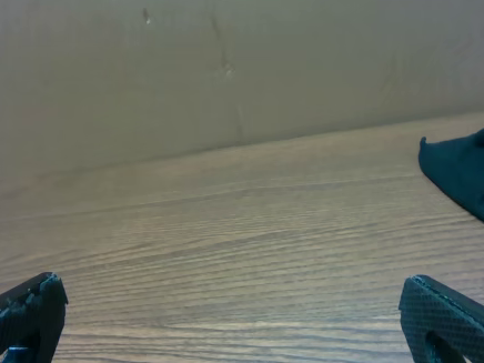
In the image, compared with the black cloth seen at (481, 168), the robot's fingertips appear lower.
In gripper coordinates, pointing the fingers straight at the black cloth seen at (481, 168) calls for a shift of 28 centimeters to the right and 11 centimeters down.
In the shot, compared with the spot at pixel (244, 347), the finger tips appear higher.
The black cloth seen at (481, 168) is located 43 centimeters from the end effector's fingertips.
